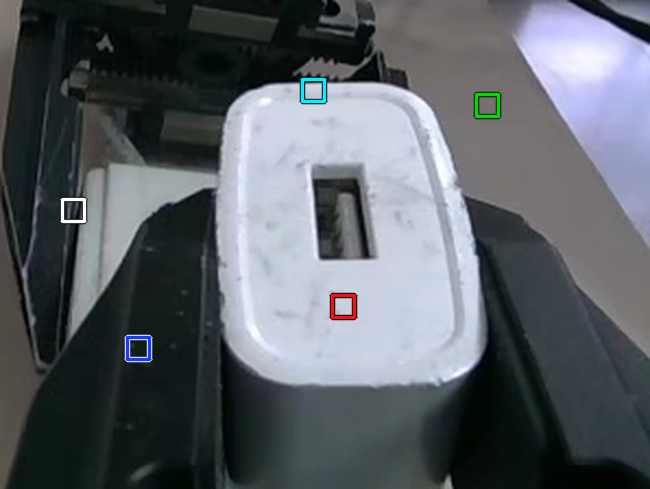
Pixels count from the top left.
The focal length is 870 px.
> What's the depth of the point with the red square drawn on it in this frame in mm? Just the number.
75
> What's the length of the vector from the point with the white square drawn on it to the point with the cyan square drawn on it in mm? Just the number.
86
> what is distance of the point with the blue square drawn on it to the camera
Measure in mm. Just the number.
68
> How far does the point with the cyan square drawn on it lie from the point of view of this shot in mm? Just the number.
93
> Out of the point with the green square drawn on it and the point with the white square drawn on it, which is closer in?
point with the white square drawn on it
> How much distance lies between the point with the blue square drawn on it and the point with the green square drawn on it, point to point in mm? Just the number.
239
